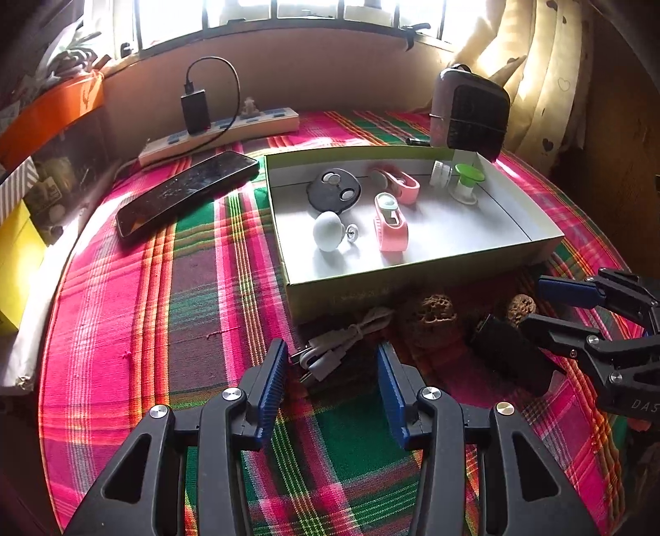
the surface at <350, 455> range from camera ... 9.6 cm
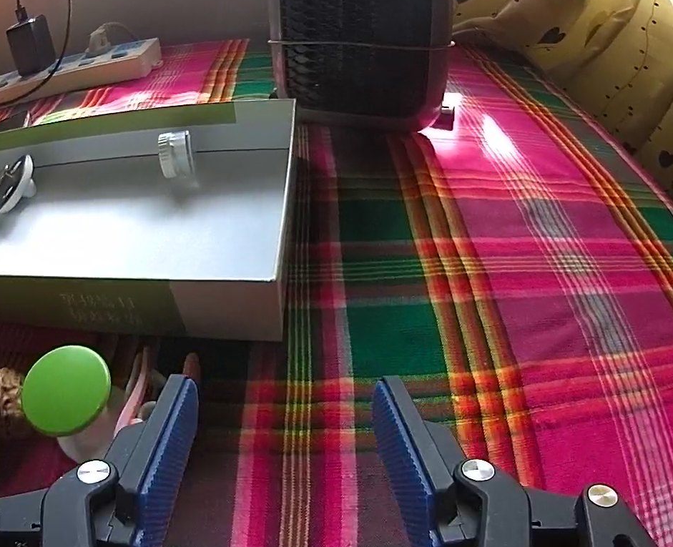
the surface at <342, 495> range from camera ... 12.8 cm
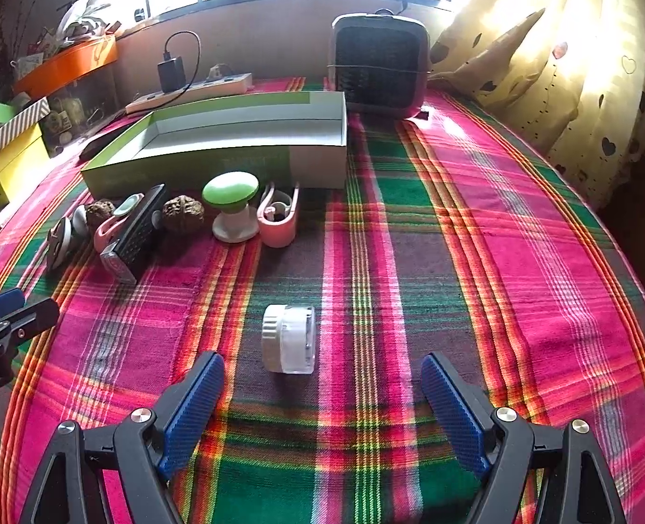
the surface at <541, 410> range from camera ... 9.4 cm
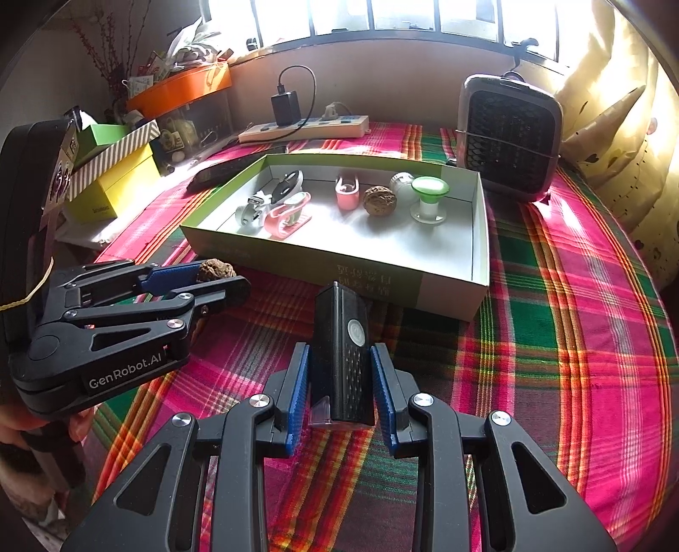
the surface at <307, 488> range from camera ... 9.8 cm
